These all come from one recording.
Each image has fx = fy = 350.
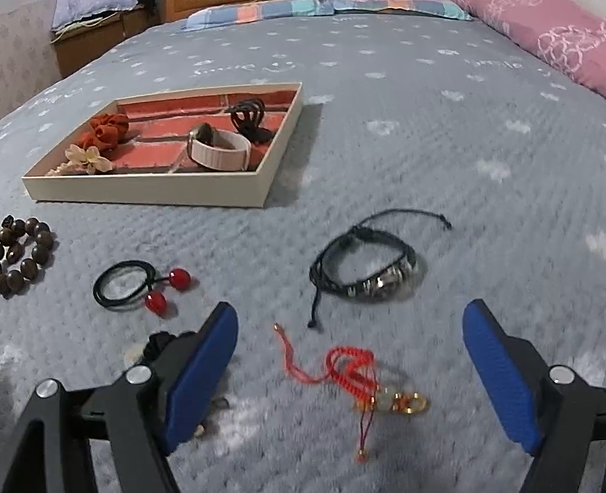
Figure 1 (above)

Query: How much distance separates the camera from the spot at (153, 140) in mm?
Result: 432
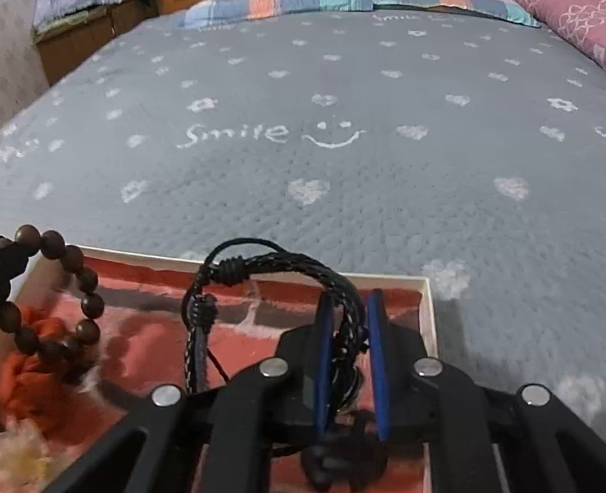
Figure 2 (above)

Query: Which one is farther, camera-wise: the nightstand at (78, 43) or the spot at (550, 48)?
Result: nightstand at (78, 43)
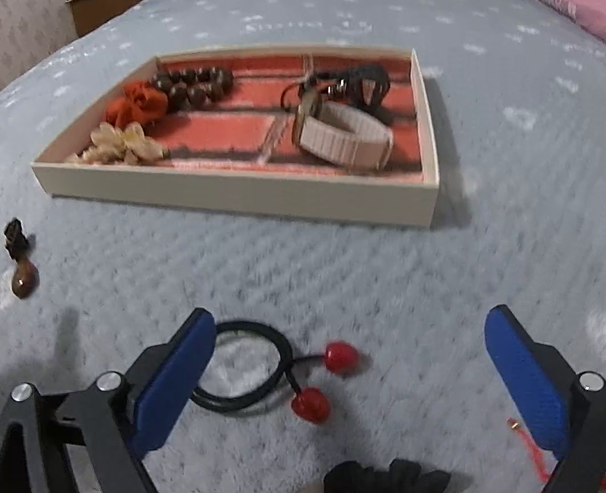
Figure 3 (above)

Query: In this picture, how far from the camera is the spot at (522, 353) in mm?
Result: 79
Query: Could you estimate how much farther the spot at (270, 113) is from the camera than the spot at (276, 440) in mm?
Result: 173
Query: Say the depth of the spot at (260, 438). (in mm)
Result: 137
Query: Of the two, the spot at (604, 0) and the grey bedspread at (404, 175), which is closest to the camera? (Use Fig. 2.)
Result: grey bedspread at (404, 175)
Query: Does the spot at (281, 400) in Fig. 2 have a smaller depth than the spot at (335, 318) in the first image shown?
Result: Yes.
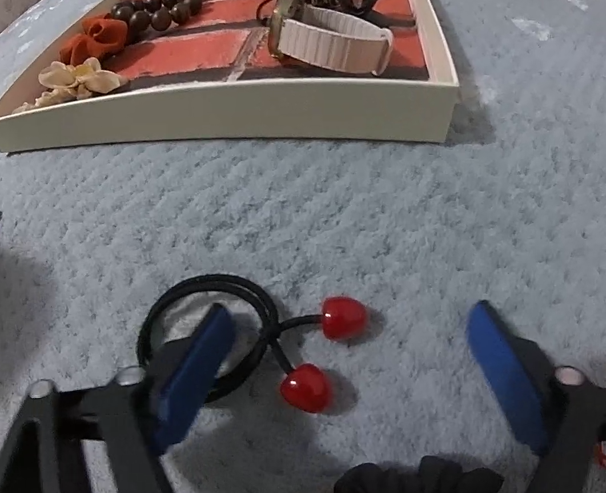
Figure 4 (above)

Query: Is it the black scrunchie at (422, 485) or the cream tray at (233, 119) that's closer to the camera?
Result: black scrunchie
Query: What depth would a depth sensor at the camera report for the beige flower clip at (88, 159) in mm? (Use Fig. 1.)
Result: 356
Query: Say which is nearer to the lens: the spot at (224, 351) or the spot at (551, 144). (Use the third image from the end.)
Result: spot at (224, 351)
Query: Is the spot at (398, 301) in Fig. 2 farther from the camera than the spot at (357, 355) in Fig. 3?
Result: Yes.
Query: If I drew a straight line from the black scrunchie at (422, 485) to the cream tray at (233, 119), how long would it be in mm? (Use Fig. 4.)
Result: 163
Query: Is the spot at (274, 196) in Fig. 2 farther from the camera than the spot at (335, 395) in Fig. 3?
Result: Yes.
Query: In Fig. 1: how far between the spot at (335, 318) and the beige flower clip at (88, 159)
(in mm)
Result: 343
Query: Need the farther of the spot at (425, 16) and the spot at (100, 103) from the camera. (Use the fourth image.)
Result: spot at (425, 16)
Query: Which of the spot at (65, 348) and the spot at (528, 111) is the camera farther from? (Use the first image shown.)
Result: spot at (528, 111)
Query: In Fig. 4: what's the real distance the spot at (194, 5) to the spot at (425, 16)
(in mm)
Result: 210
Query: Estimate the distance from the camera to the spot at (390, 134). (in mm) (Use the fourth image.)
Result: 153
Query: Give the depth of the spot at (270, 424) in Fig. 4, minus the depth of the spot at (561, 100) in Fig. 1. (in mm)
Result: -334
